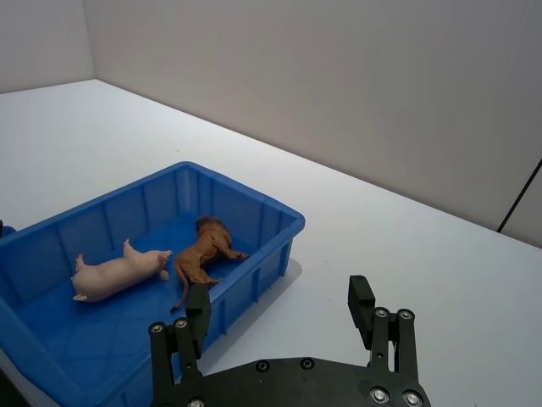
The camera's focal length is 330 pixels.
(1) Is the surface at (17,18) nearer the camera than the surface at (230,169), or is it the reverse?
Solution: surface at (230,169)
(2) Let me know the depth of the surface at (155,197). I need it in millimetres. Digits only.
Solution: 383
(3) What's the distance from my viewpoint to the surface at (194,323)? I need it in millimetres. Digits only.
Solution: 150
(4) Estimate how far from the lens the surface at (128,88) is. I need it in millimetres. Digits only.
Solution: 804
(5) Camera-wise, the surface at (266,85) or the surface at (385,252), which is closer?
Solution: surface at (385,252)
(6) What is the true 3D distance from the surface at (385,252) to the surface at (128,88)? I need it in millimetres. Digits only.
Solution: 711
